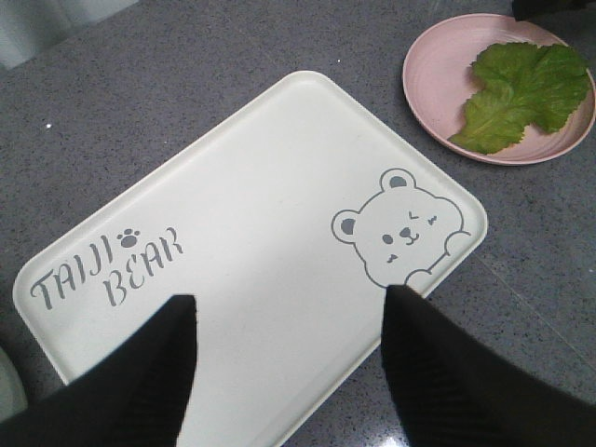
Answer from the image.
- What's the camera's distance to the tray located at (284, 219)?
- 17.2 inches.
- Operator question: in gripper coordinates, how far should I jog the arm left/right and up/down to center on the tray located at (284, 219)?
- Right: 0.2 inches and down: 4.0 inches.
